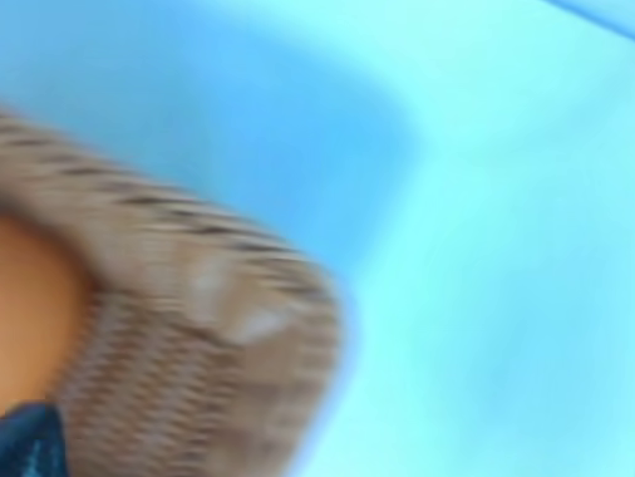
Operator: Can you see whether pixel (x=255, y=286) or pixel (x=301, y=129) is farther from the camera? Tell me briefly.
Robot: Pixel (x=301, y=129) is further away.
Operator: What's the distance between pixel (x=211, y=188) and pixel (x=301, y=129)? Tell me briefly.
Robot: Best guess: 0.049 m.
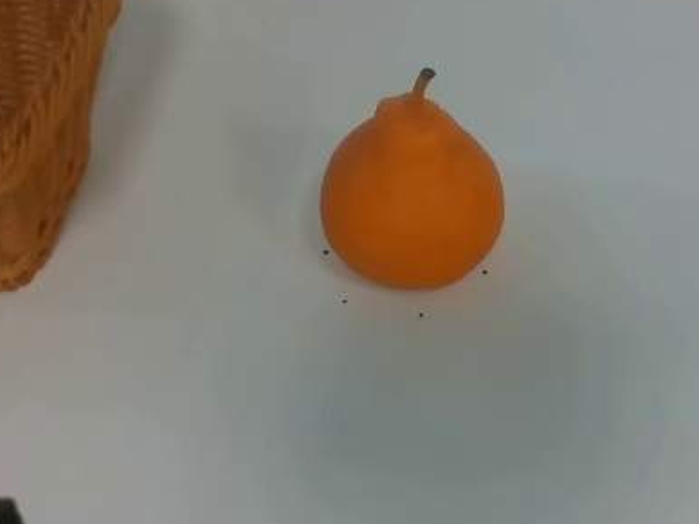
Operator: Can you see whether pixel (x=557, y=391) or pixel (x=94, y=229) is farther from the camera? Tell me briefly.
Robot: Pixel (x=94, y=229) is further away.
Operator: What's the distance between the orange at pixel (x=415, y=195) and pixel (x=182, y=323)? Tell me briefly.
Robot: Best guess: 0.122 m.
